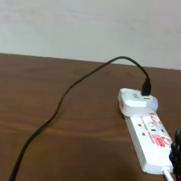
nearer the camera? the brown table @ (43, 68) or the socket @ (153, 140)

The socket

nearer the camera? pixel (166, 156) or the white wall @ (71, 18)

Pixel (166, 156)

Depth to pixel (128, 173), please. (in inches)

Roughly 10.9 inches

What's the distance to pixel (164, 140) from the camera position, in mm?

Roughly 309 millimeters

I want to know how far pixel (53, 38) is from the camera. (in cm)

Roughly 57.7 centimeters

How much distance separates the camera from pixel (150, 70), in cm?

Roughly 62.0 centimeters

